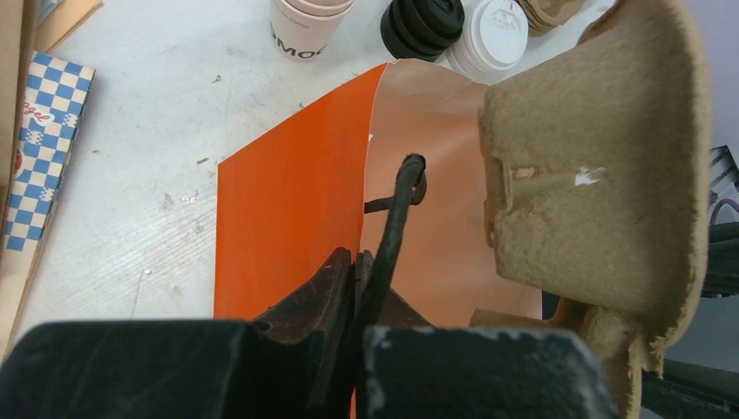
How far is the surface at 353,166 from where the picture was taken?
The surface at 353,166 sits about 15.7 centimetres away.

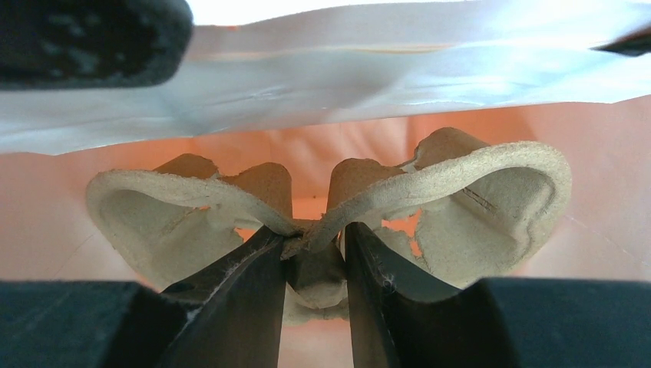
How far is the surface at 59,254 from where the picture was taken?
The surface at 59,254 sits about 27.0 centimetres away.

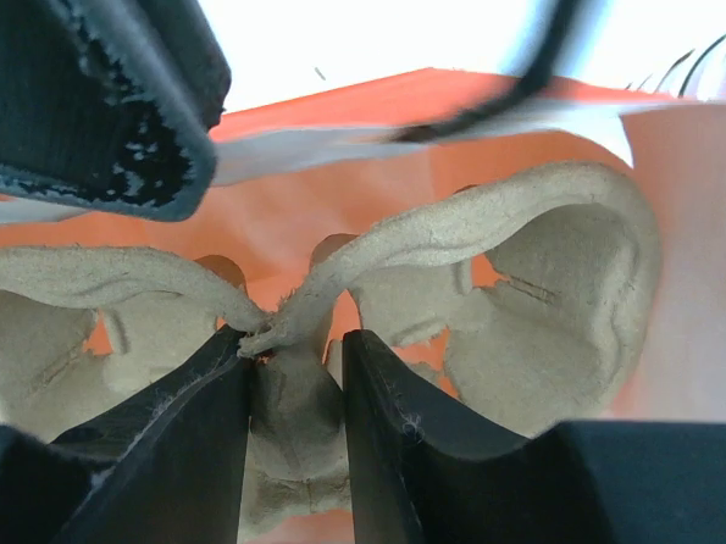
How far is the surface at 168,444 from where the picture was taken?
The surface at 168,444 sits about 6.3 centimetres away.

